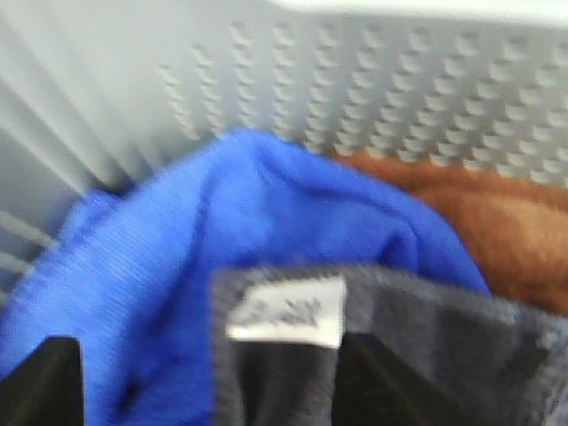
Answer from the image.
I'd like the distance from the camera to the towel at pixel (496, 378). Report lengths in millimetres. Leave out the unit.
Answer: 152
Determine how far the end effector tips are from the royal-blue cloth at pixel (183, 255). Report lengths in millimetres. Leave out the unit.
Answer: 65
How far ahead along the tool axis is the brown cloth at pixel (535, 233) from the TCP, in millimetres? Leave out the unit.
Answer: 74
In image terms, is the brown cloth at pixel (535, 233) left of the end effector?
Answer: nope
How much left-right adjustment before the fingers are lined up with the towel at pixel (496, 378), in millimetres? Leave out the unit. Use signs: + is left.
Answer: -68
